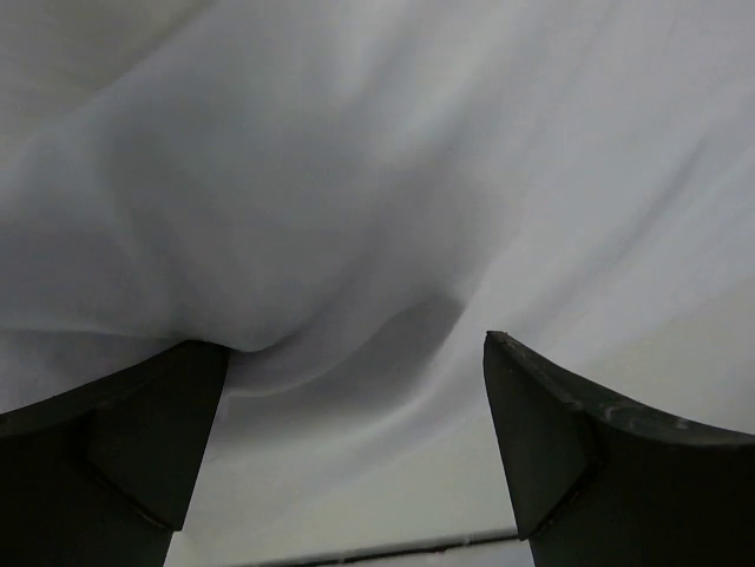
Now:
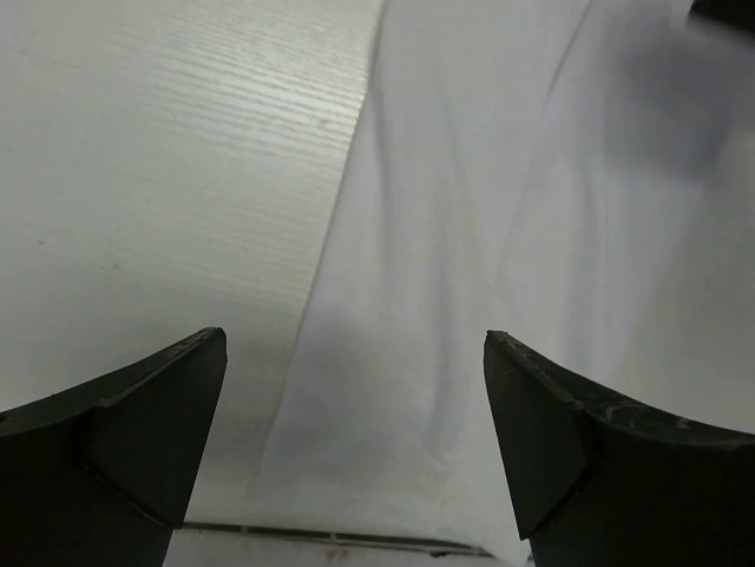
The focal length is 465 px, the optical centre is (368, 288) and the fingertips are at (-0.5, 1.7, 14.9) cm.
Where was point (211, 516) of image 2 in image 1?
[227, 560]
